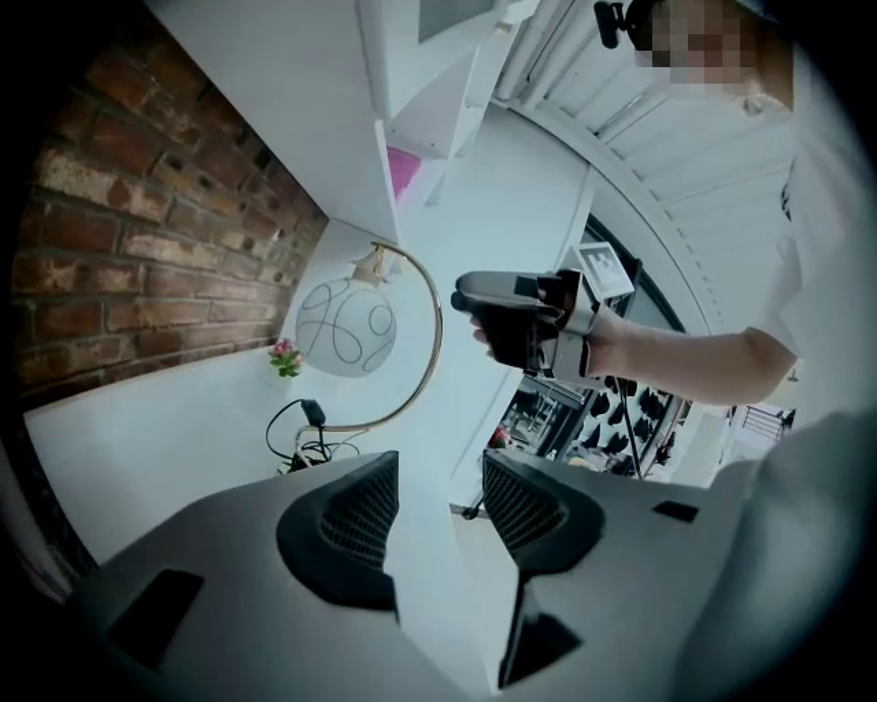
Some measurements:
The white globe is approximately 11.5 centimeters in width.
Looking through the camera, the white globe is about 20.6 centimeters away.
